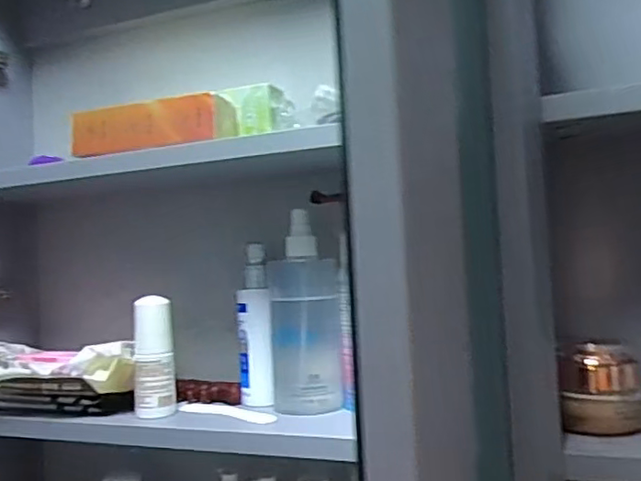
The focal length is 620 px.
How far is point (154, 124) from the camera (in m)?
0.542
